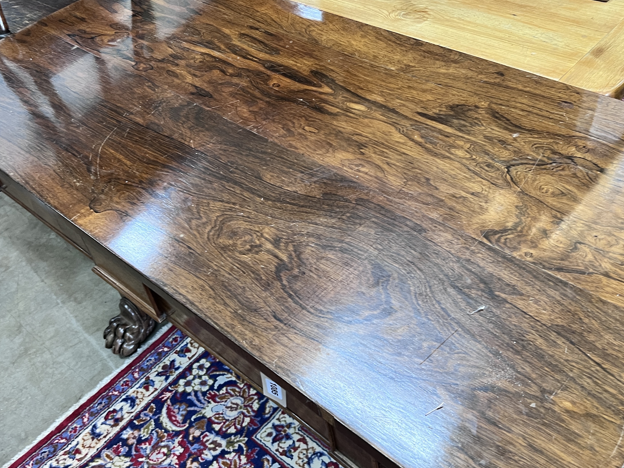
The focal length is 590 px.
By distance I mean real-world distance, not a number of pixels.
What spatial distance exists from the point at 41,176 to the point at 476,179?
728 millimetres

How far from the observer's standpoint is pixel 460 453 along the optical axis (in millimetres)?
576

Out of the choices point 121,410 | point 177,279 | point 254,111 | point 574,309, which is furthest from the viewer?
point 121,410

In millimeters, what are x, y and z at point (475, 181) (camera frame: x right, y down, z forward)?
(242, -77, 865)

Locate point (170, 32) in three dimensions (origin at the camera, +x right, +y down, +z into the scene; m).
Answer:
(-0.32, -0.46, 1.36)

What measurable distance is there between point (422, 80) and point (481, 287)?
0.50 m

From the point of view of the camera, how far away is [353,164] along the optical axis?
0.93 meters

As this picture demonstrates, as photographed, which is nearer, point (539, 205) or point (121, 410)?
point (539, 205)

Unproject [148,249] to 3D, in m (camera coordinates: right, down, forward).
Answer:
(-0.24, 0.02, 0.86)

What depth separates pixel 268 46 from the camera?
125 cm

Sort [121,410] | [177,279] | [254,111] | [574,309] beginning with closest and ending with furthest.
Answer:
[574,309]
[177,279]
[254,111]
[121,410]

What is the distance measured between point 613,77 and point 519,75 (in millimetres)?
158

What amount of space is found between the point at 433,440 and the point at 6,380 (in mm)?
1252

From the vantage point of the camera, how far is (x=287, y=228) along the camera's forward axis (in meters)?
0.85

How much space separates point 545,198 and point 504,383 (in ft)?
1.02

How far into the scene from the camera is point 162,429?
132 cm

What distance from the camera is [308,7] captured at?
1.36m

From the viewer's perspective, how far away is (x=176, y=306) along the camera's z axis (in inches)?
32.9

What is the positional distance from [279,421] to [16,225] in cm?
114

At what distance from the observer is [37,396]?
1.43 meters

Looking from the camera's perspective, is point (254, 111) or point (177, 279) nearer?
point (177, 279)

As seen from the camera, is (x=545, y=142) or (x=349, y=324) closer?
(x=349, y=324)

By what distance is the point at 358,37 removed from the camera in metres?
1.22
